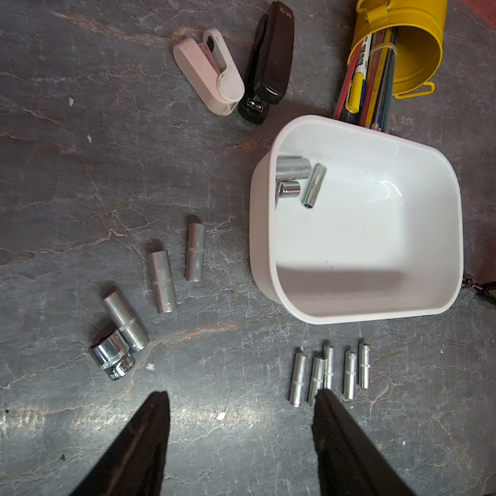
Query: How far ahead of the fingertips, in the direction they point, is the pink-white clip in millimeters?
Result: 225 millimeters ahead.
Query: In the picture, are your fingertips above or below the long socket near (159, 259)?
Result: In the picture, the fingertips are below the long socket near (159, 259).
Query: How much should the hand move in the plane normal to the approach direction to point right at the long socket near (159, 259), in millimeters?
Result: The in-plane displacement from the gripper axis to the long socket near (159, 259) amounts to 67 millimeters left and 25 millimeters down.
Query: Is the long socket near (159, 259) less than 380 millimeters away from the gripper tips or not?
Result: Yes
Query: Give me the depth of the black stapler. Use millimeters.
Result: About 249 millimeters from the camera.
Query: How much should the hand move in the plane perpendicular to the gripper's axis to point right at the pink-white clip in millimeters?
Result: Move 30 millimeters left and 112 millimeters up to align with the pink-white clip.
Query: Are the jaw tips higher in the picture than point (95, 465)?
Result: Yes.
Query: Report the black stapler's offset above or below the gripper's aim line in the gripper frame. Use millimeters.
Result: Approximately 117 millimeters up.
